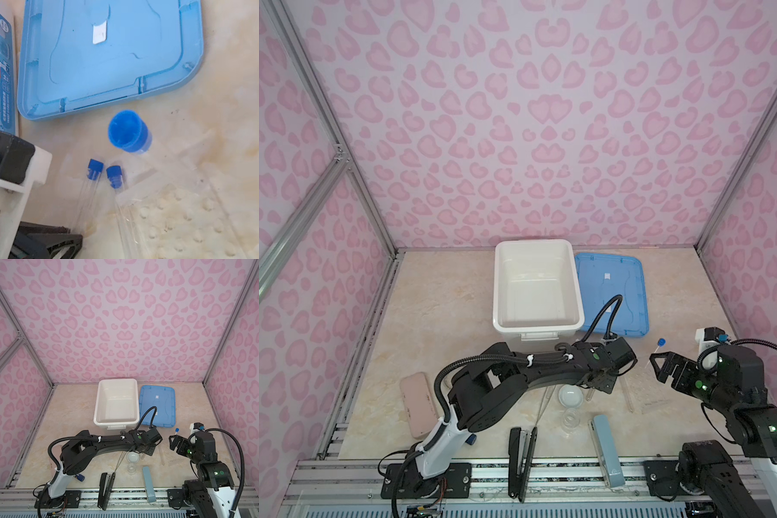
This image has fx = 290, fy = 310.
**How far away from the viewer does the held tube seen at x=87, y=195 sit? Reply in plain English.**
The camera is 31.0cm from the held tube seen at x=87, y=195.

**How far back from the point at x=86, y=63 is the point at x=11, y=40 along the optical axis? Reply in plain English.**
I'd say 6.3cm.

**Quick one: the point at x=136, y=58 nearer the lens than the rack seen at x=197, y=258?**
No

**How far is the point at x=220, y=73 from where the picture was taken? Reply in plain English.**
Looks like 29.1cm.

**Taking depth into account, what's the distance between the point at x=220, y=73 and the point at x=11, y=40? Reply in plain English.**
About 30.4cm.

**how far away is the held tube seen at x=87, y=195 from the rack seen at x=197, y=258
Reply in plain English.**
Straight line: 12.8cm.

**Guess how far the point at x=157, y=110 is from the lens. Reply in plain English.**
30.6cm.

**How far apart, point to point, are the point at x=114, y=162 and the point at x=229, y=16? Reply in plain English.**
The distance is about 18.3cm.

